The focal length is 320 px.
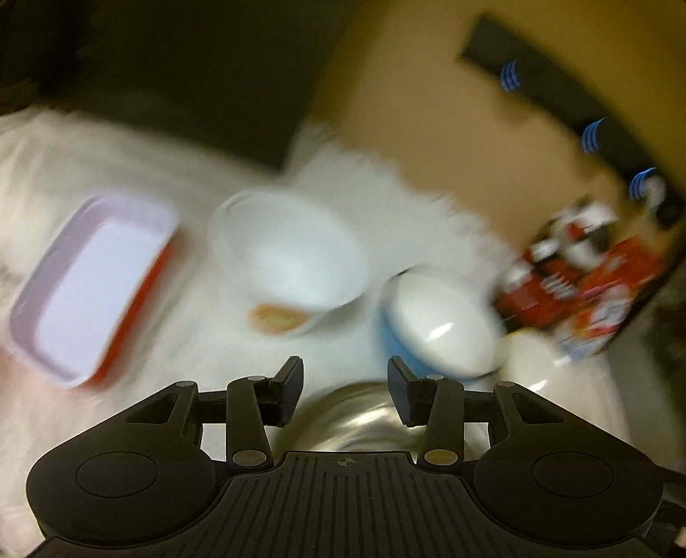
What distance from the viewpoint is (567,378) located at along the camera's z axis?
334 mm

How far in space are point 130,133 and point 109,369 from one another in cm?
34.8

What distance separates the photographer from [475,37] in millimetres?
322

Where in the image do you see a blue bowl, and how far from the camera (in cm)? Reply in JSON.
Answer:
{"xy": [435, 315], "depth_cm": 36.5}

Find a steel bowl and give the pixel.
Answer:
[361, 418]

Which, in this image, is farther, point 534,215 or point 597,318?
point 534,215

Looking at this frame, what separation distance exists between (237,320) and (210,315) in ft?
0.09

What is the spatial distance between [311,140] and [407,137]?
0.456 feet

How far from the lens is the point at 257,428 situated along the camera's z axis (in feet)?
0.23

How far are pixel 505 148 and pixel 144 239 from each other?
0.49 meters

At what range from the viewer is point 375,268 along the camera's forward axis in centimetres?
42.5

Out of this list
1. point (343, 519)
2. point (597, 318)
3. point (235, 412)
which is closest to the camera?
point (343, 519)

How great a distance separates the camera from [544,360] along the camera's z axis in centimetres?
35.2

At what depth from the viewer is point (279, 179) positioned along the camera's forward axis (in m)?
0.41

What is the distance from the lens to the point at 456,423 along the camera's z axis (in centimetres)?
7.3

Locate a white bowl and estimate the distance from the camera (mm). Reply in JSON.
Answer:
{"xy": [292, 255], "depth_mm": 372}

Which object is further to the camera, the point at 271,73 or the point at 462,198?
the point at 462,198

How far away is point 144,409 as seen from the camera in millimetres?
72

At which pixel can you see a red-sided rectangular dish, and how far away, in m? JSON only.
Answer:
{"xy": [90, 285], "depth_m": 0.245}

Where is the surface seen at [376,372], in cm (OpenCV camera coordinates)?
(3.4, 9.6, 32.7)

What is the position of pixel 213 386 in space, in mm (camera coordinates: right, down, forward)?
(-109, 90, 249)
